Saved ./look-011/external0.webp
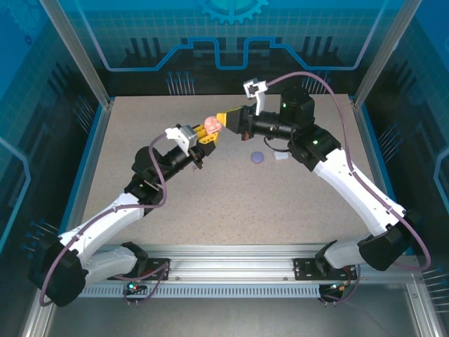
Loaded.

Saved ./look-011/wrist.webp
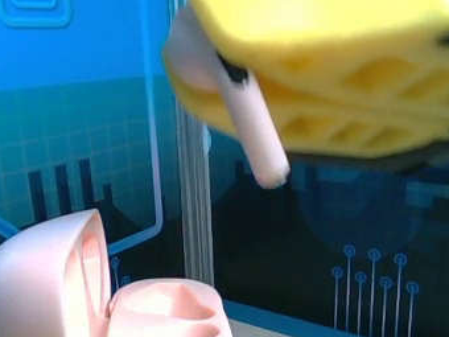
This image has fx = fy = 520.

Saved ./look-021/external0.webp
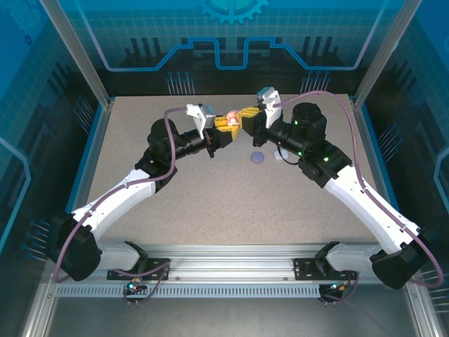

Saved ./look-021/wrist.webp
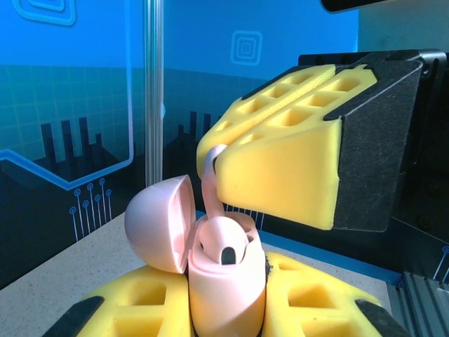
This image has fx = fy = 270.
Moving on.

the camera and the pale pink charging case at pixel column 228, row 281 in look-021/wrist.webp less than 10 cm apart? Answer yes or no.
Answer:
Yes.
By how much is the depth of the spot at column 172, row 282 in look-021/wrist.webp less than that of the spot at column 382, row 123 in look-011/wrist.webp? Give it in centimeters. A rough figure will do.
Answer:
3
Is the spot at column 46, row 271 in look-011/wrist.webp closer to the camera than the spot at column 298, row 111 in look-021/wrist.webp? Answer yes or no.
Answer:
Yes.
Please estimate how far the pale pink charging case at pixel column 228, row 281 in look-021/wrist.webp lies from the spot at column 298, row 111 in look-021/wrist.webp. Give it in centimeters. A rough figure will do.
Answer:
5
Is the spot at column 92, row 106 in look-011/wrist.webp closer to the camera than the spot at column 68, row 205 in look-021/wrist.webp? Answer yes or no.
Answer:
No.
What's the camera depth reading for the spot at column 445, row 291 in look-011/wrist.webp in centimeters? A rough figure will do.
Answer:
72
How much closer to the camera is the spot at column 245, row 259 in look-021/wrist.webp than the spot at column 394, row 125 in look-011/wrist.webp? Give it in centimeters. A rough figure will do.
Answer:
4
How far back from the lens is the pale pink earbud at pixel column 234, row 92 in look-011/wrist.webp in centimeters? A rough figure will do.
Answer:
8
